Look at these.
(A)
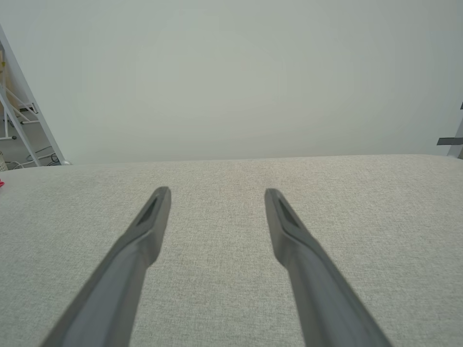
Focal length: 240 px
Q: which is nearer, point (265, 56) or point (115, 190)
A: Point (115, 190).
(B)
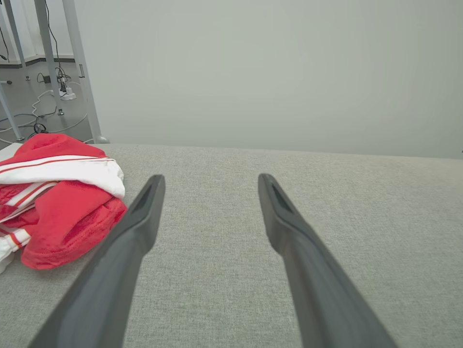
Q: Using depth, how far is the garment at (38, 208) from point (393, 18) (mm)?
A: 759 mm.
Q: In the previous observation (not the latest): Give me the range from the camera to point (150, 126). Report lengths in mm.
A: 680 mm.
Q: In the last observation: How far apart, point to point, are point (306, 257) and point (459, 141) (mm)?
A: 972 mm.
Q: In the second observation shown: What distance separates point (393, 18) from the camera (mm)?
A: 552 mm.
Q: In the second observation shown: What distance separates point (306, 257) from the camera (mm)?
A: 70 mm.
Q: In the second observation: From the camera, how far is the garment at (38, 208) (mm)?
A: 201 mm.
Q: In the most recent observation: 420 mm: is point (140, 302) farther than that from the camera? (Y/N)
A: N.
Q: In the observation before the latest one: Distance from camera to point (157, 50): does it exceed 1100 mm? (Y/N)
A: N.
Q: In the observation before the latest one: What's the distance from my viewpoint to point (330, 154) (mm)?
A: 673 mm.
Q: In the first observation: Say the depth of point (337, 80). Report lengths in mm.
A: 568 mm.
